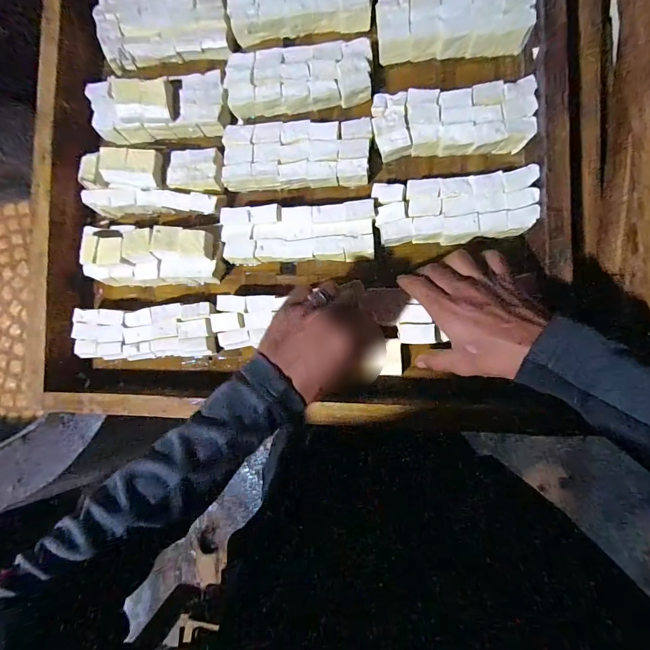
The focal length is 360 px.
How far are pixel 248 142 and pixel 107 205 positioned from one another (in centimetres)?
19.2

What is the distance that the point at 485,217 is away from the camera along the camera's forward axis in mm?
376

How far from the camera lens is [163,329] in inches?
16.61

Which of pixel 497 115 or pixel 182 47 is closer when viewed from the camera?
pixel 497 115

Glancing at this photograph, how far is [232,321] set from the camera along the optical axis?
1.349 ft

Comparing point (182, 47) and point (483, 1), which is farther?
point (182, 47)

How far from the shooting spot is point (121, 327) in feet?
1.403

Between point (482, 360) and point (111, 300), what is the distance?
449mm

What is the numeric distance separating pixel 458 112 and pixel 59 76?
48.7 cm

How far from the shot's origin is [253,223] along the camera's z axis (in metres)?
0.410

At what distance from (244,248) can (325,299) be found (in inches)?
5.87

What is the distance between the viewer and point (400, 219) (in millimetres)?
390

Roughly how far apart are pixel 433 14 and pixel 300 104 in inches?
6.86

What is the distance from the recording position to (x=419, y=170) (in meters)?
0.419

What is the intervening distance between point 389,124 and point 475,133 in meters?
0.091

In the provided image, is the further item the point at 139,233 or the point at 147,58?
the point at 147,58

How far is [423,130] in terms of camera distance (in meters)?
0.392

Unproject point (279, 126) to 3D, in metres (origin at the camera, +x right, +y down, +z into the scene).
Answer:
(-0.053, -0.231, 0.418)

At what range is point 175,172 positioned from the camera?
0.431 meters

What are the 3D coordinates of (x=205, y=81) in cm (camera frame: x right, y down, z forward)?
(-14.5, -29.5, 43.5)

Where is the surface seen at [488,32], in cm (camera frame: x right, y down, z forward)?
(17.8, -31.9, 39.2)
